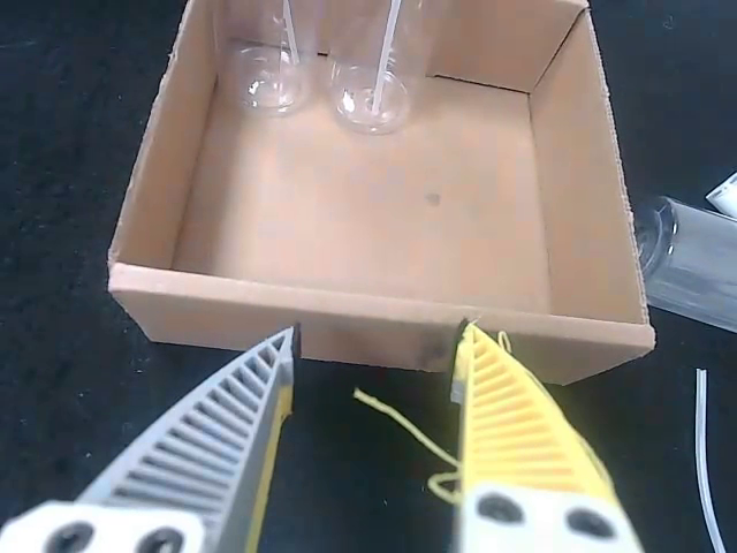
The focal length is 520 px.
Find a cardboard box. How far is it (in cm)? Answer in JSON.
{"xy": [380, 327], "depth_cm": 15.3}
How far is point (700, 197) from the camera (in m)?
0.257
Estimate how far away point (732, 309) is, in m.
0.198
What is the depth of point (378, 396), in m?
0.190
